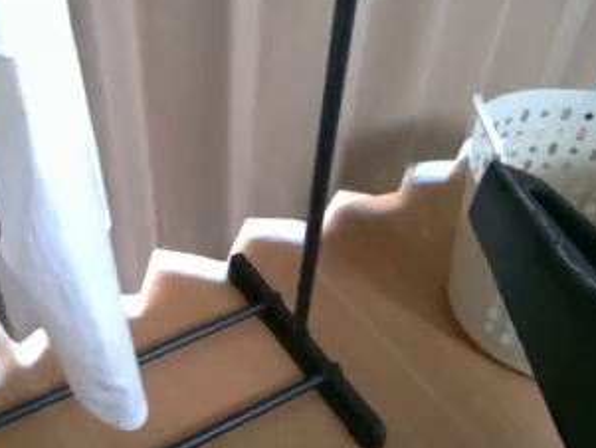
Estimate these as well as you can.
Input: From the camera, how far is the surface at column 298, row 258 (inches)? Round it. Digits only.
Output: 49
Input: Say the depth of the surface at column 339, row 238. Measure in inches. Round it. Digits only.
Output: 51
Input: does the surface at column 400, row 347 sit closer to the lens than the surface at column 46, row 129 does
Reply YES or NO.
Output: NO
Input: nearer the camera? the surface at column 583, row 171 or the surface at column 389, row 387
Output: surface at column 389, row 387
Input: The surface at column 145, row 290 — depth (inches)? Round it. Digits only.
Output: 44
